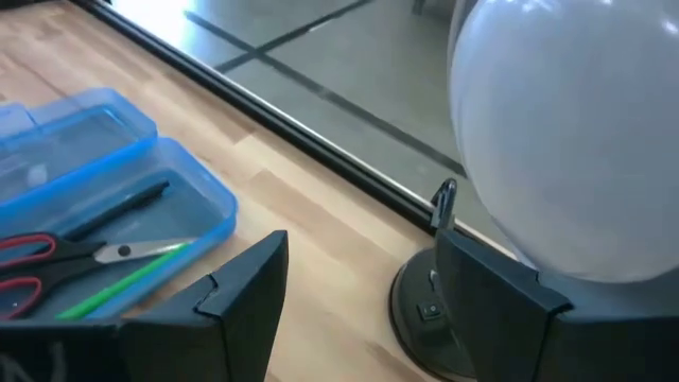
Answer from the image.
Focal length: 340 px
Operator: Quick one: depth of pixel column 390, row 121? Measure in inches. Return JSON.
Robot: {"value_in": 79.7}
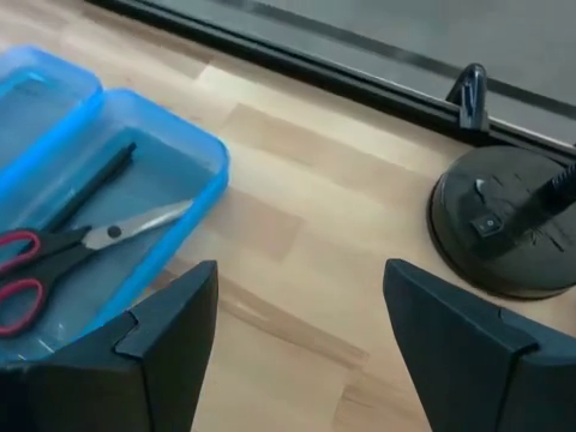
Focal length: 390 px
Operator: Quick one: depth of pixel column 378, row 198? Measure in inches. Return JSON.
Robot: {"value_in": 13.2}
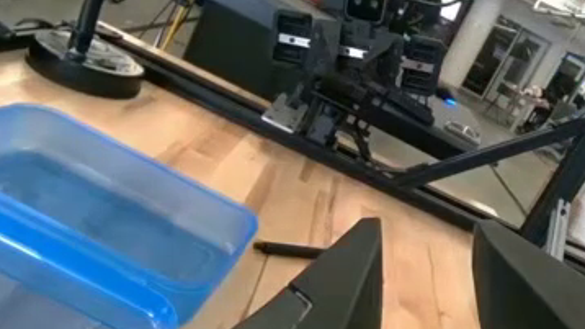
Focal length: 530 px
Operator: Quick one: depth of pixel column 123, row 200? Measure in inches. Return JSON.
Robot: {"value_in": 16.2}
